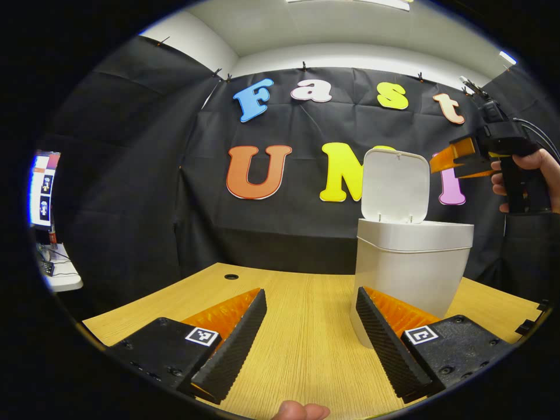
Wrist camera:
Q: 60 inches — is the surface at x=268, y=140 closer than that to the camera? Reply YES or NO.
A: YES.
Q: Is the surface at x=409, y=126 less than 60 inches away from where the picture was taken? Reply YES or NO.
A: YES.
Q: What's the distance to the surface at x=395, y=88 from the camera position?
A: Roughly 26.3 inches.
Q: Which of these two is further from the camera: the surface at x=192, y=146, the surface at x=322, y=256?
A: The surface at x=192, y=146.
Q: Can you tell how far the surface at x=395, y=101 is from the camera?
A: Roughly 26.5 inches.
